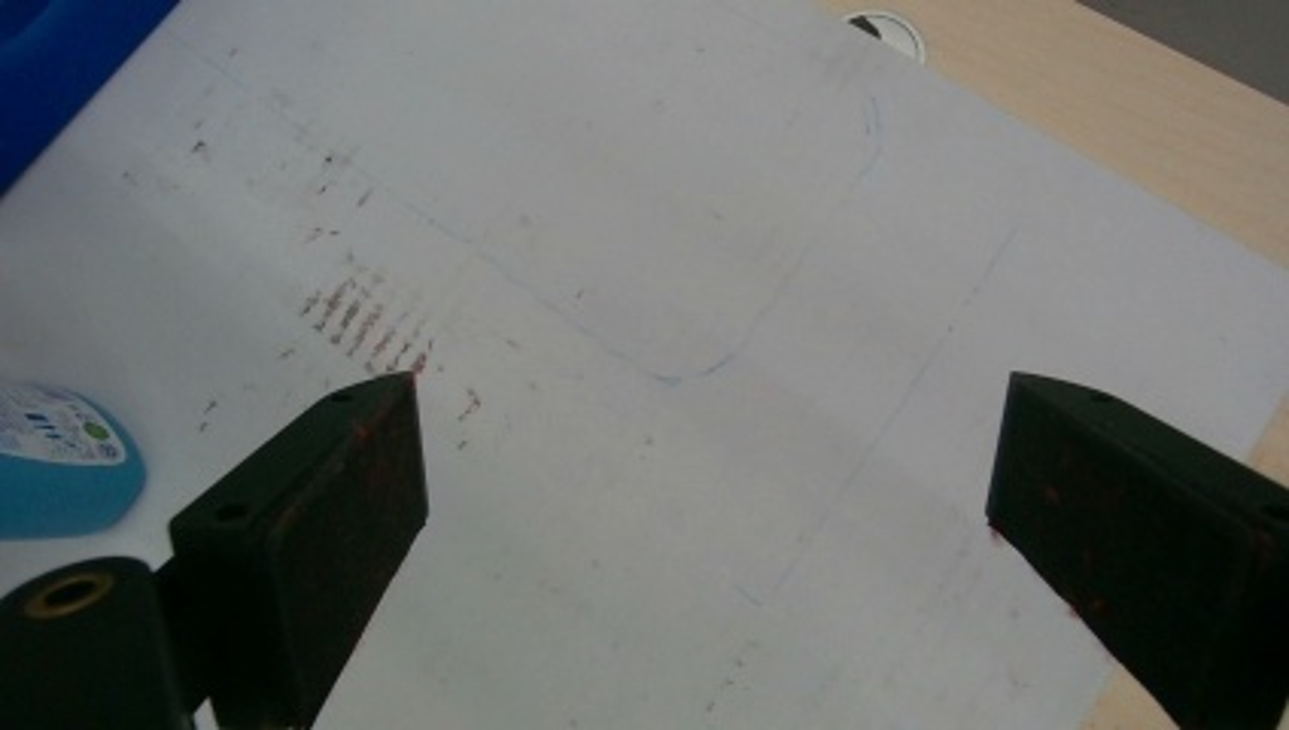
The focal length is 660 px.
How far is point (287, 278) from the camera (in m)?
0.363
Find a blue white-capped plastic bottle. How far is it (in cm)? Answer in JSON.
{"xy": [74, 472], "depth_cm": 31.1}
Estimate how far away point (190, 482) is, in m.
0.344
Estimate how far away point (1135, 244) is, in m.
0.330
